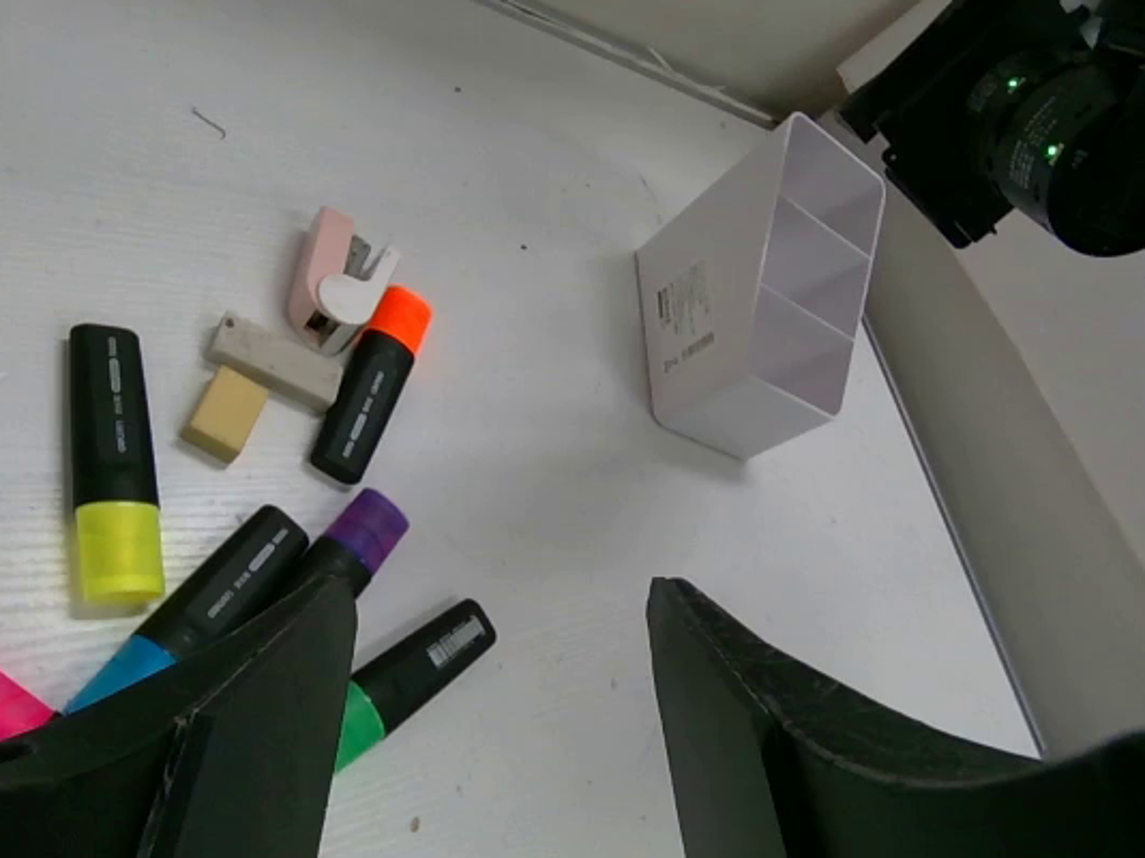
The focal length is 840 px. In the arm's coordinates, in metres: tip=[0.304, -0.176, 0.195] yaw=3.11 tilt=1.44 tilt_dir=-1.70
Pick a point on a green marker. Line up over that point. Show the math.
Green marker: at (404, 681)
Where the gripper would land: (183, 772)
Gap right in the picture ≈ 0.074 m
Gap up in the picture ≈ 0.042 m
Picture right, in the arm's axes = (cos(yaw), sin(yaw)) = (cos(3.11), sin(3.11)) = (-1.000, 0.032)
Picture up, in the arm's axes = (-sin(yaw), cos(yaw)) = (-0.032, -1.000)
Move = gap right × picture right + gap up × picture up = 0.074 × (-1.000, 0.032) + 0.042 × (-0.032, -1.000) = (-0.075, -0.040) m
New position = tip + move = (0.304, -0.176) + (-0.075, -0.040) = (0.229, -0.216) m
Length of the move = √((-0.075)² + (-0.040)²) = 0.085 m
Lined up to begin with (within 0.02 m)? 0.085 ≥ 0.02, so no
